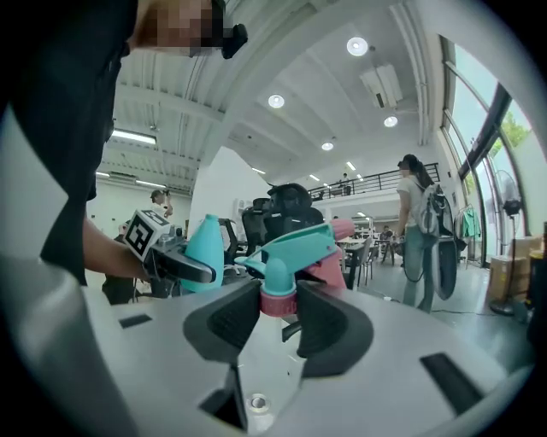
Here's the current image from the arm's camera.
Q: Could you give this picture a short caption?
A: A gripper holds a teal and pink object in a bright, high-ceilinged hall with people around.
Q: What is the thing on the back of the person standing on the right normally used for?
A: Carrying belongings
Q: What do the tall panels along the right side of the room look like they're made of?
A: They look like glass set in dark frames.
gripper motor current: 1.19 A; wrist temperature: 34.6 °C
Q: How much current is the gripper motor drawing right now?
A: The gripper motor is drawing 1.19 A.
Q: What's the depth of the bottle located at 206,249 in this frame, in cm?
A: 20
